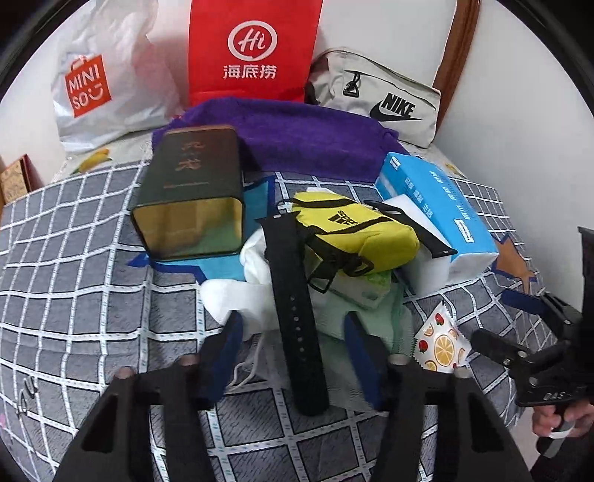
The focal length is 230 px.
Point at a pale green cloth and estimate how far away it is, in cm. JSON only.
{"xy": [334, 323], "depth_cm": 14.1}
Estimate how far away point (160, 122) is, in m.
0.30
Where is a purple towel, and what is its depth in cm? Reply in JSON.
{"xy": [308, 137], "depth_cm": 32.7}
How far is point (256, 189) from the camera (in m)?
0.23
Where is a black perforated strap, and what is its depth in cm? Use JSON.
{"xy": [293, 297], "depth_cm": 13.2}
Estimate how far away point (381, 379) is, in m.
0.07
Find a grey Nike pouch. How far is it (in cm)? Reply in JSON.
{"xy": [379, 96], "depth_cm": 36.0}
